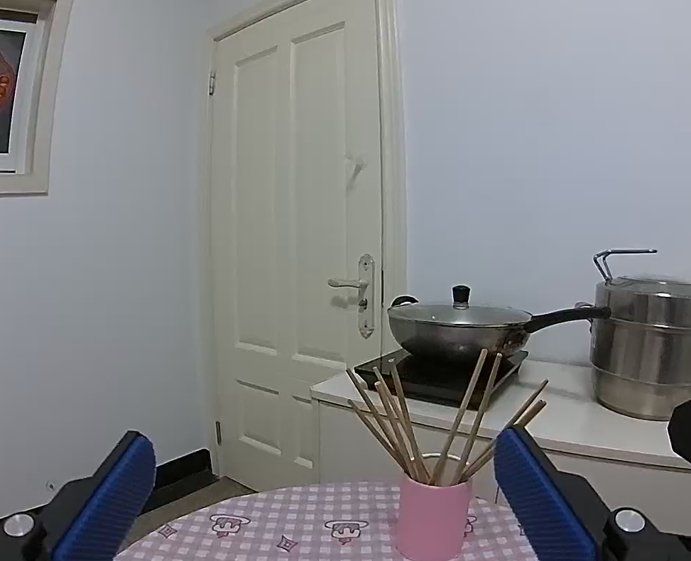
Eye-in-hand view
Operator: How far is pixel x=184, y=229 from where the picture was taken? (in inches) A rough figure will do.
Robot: 70 inches
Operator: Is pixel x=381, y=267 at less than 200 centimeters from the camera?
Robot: yes
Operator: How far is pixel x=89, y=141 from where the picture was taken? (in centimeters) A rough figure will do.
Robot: 141 centimeters
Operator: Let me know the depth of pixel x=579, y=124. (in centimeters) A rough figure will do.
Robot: 95 centimeters
